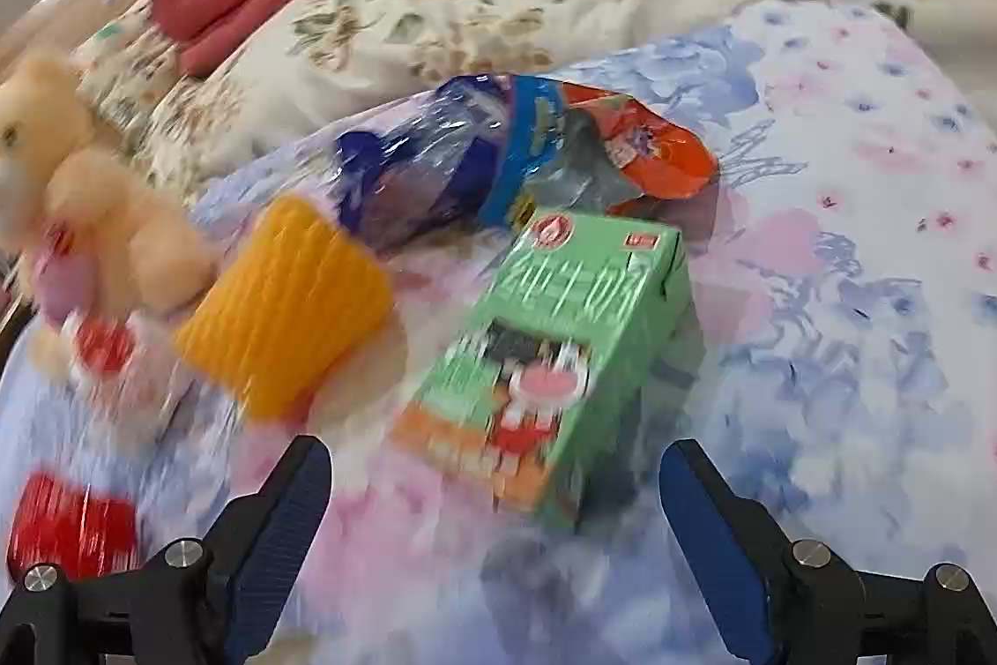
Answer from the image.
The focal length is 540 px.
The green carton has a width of 51 mm.
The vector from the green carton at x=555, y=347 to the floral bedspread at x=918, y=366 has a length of 102 mm.
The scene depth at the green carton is 133 mm.
